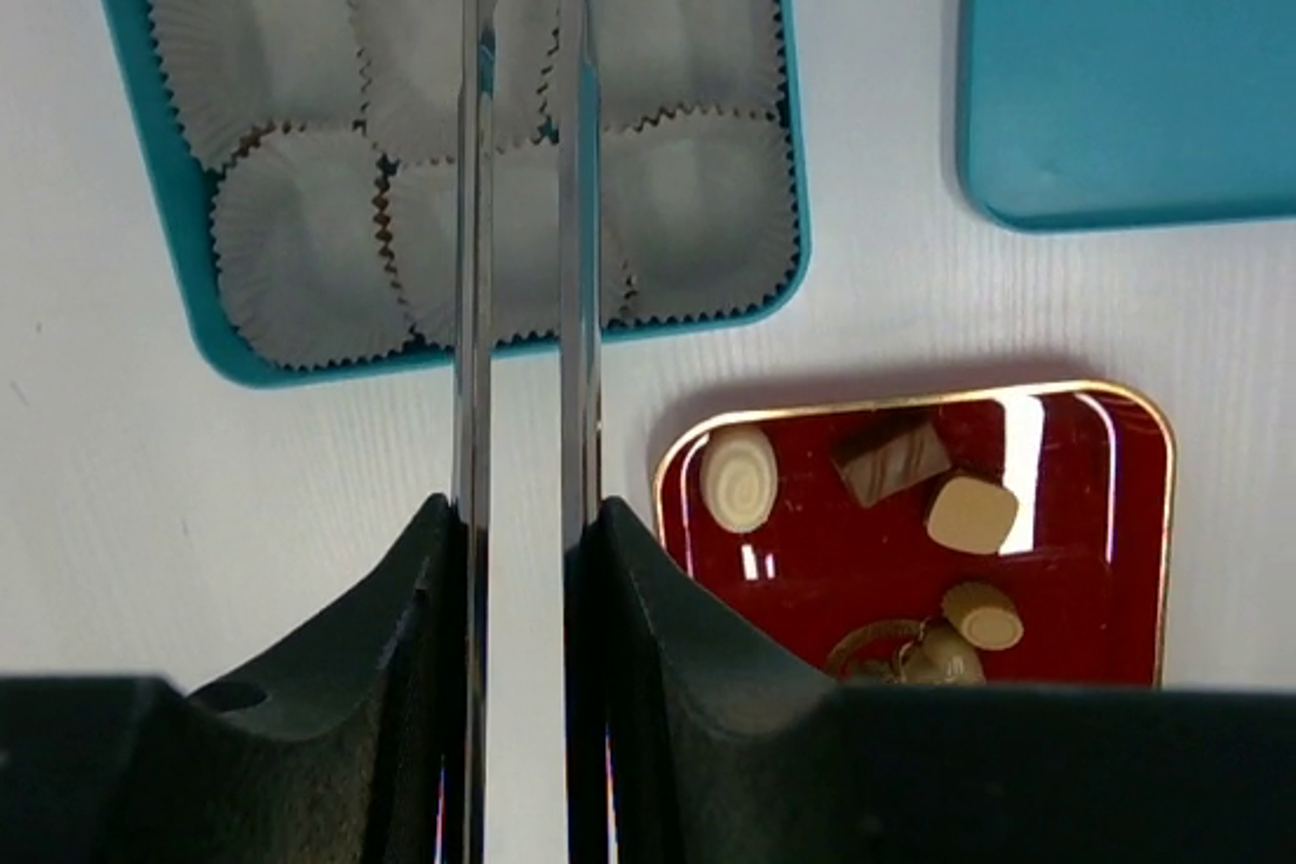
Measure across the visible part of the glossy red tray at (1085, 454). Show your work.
Real span ≈ 17.1 cm
Edges: (659, 518), (1168, 535)
Span in the image = √((1168 - 659)² + (535 - 518)²) = 509 px
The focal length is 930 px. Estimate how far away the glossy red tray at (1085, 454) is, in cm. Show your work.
Distance from the camera = focal length × real span / span in the image = 930 × 17.1 / 509 = 31.2 cm
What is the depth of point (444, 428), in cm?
33.6
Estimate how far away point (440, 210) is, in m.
0.294
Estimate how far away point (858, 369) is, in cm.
31.3
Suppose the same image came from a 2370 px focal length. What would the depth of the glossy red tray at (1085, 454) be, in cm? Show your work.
Distance from the camera = focal length × real span / span in the image = 2370 × 17.1 / 509 = 79.6 cm
